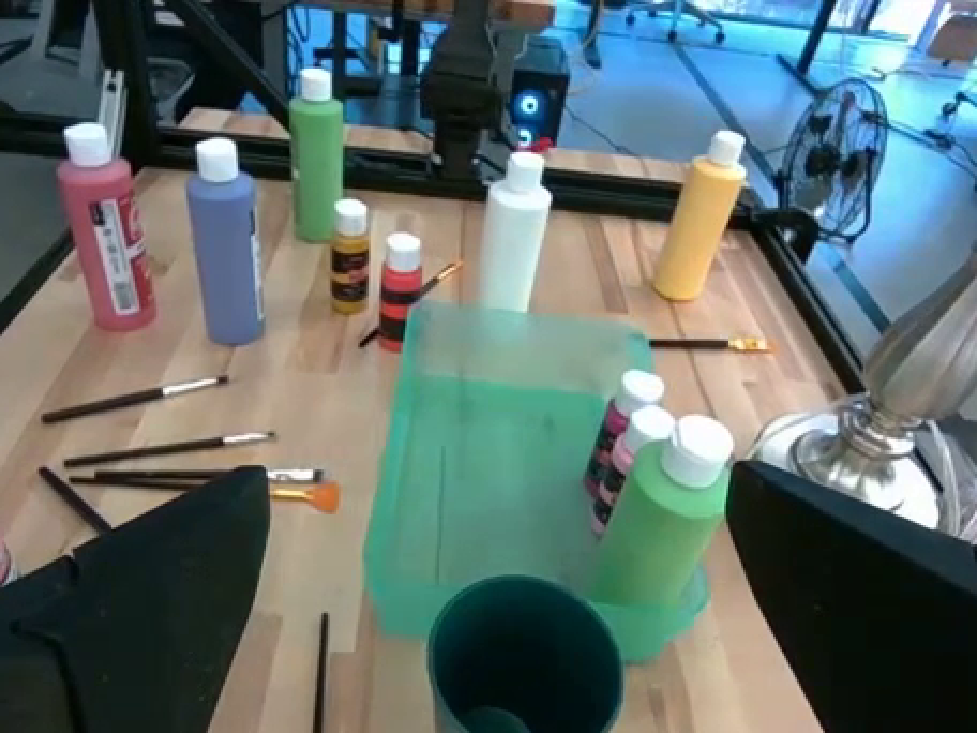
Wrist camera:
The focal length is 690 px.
| true width of the purple bottle at pixel column 223, row 217 | 0.046 m |
| estimated 3D distance, the small paint bottle at pixel column 399, row 296 to the pink paint bottle at pixel column 641, row 384 | 0.215 m |
| the purple bottle at pixel column 223, row 217 max extent | 0.164 m |
